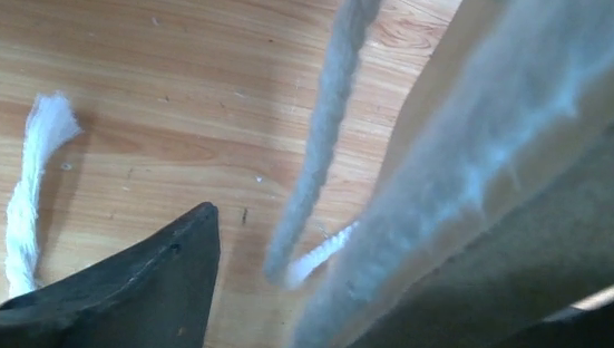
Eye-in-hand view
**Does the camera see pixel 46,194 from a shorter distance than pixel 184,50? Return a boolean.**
True

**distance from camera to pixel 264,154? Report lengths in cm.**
Around 19.8 centimetres.

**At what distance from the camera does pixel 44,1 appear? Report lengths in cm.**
Around 19.5 centimetres.

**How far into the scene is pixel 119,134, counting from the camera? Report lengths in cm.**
Around 18.0 centimetres.

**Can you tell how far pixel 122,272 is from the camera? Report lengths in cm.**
Around 9.4 centimetres.

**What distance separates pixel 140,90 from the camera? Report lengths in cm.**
Around 19.2 centimetres.

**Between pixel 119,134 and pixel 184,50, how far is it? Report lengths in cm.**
Around 5.1 centimetres.

